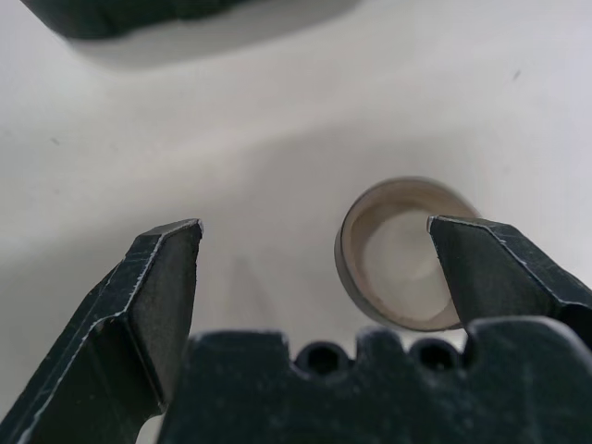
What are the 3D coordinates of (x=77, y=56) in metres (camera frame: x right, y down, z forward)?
(-0.092, -0.070, 0.158)

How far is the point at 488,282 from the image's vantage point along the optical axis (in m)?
0.077

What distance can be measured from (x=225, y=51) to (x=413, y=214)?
0.105m

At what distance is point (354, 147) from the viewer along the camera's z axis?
0.151 meters

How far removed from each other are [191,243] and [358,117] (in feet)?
0.317

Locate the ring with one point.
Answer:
(398, 255)

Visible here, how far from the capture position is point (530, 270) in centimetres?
6.5

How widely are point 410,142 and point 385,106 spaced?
0.065 feet

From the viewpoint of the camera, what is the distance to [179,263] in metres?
0.082

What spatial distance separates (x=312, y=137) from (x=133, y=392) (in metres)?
0.115

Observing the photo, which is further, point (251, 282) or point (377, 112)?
point (377, 112)

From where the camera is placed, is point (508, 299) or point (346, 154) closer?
point (508, 299)

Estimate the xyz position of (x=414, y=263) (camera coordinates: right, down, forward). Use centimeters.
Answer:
(4.6, 1.6, 13.4)

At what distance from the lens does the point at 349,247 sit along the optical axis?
0.135m

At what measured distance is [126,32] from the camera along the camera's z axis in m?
0.156

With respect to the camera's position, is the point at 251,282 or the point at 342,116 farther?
the point at 342,116

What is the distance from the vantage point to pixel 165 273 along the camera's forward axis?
73 mm

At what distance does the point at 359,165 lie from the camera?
14.8 cm
